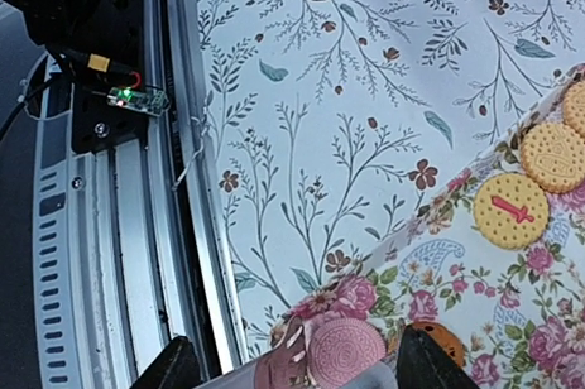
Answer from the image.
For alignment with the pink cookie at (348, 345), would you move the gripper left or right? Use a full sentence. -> The lateral correction needed for the pink cookie at (348, 345) is to the right.
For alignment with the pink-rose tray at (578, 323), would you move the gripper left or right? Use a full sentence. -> The lateral correction needed for the pink-rose tray at (578, 323) is to the right.
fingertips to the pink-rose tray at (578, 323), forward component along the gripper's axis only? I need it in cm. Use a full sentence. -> The forward distance from the fingertips along the tool axis to the pink-rose tray at (578, 323) is 6.7 cm.
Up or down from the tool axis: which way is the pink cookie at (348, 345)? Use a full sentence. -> In the end effector's frame, pointing straight at the pink cookie at (348, 345) requires the gripper to move down.
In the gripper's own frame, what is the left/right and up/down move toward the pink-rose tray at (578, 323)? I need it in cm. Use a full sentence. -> The sideways and vertical offset from the gripper's axis to the pink-rose tray at (578, 323) is 16.3 cm to the right and 9.8 cm down.
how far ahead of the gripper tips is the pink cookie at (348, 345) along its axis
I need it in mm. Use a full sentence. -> The forward distance from the fingertips along the tool axis to the pink cookie at (348, 345) is 85 mm.
